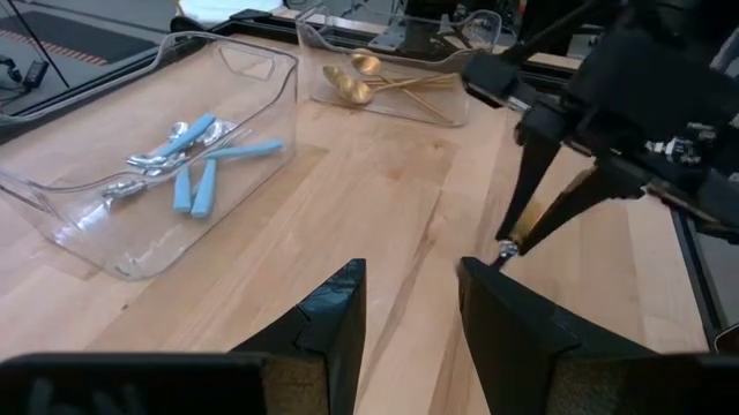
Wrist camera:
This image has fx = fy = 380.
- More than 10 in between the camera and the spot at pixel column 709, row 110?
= No
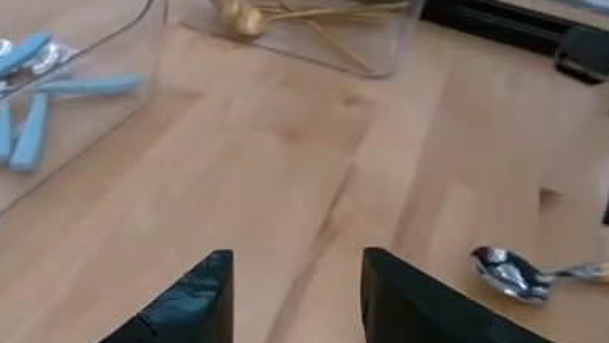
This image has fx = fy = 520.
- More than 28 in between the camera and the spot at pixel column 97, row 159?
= No
